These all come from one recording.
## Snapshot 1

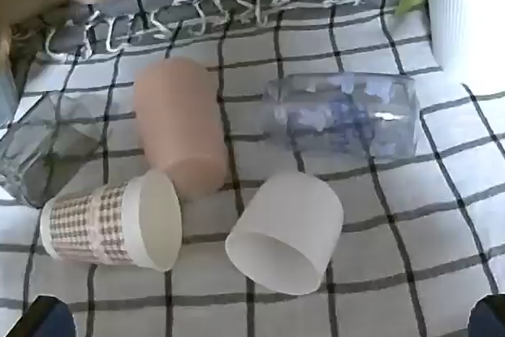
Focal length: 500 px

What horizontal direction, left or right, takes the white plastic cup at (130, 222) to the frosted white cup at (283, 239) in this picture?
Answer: Right.
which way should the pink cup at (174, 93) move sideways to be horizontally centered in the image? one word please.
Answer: Right.
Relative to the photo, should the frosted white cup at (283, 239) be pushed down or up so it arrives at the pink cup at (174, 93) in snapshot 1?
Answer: Up.
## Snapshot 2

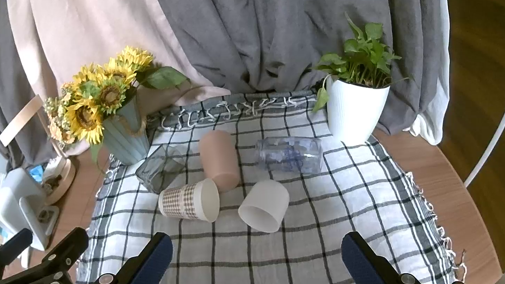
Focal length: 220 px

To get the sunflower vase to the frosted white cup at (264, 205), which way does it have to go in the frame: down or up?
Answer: Down.
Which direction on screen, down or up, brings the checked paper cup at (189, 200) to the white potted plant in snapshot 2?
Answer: Up.
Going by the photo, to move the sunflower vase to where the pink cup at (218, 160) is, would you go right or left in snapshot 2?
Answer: Right.
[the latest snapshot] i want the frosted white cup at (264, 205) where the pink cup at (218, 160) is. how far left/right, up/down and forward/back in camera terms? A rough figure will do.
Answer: Left: 0.08 m, then up: 0.07 m, then forward: 0.08 m.
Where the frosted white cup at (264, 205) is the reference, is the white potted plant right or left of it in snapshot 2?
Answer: Right.
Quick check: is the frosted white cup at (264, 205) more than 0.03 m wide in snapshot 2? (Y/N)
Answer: Y.
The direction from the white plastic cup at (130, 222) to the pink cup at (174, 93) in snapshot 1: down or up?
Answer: Up.
